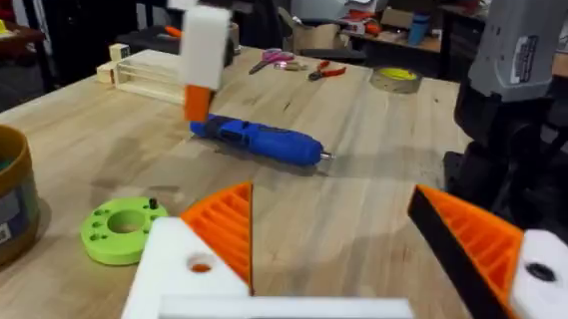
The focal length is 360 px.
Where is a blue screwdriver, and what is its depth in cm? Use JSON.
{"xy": [289, 146], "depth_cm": 49.8}
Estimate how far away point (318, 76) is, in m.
0.836
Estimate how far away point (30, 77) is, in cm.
304.1
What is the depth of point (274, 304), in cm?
10.3
